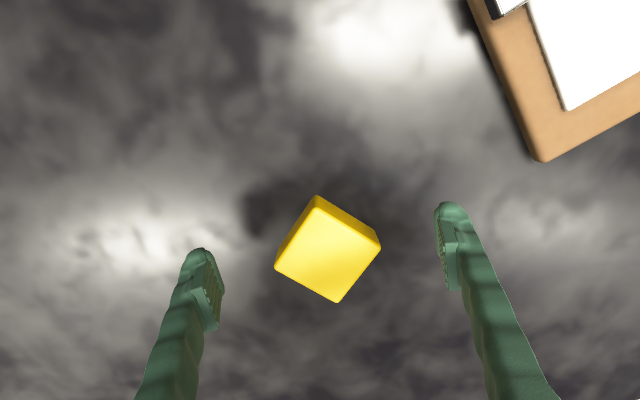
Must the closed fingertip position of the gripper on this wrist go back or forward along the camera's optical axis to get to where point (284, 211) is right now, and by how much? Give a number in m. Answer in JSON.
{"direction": "forward", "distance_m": 0.029}

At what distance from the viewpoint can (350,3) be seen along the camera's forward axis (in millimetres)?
165

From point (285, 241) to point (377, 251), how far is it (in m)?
0.06

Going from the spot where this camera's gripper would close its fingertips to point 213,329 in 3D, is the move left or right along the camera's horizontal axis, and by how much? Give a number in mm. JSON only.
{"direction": "left", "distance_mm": 54}

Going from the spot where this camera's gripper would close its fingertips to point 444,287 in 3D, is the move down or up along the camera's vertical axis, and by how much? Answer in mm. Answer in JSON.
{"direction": "down", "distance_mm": 37}

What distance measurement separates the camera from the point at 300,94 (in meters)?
0.18

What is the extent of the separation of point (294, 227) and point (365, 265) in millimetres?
51

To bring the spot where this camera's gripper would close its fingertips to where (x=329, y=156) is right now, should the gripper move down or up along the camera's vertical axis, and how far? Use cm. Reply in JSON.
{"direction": "up", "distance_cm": 5.7}

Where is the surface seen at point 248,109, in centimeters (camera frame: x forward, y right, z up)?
(18.2, -4.4, 5.5)

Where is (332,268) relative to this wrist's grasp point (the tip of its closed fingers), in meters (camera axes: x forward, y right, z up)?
(0.011, 0.005, -0.014)

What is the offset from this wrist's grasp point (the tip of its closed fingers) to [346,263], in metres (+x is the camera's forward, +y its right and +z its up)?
(0.010, 0.014, -0.010)

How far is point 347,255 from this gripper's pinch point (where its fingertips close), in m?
0.02

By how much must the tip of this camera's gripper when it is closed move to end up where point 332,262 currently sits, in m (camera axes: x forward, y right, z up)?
(0.010, 0.005, -0.010)

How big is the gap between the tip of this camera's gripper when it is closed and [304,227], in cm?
1.7

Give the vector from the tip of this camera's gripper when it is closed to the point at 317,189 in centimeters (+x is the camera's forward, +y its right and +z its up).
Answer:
(2.4, -0.4, 3.6)

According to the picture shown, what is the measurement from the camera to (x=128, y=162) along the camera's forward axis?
19.2 centimetres

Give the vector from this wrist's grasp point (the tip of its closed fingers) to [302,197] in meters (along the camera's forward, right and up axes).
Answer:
(0.026, -0.014, 0.030)

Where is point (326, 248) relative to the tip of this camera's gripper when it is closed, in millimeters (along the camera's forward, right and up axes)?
(7, 1, -1)

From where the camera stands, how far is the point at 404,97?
7.10 inches

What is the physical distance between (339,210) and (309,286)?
52 mm
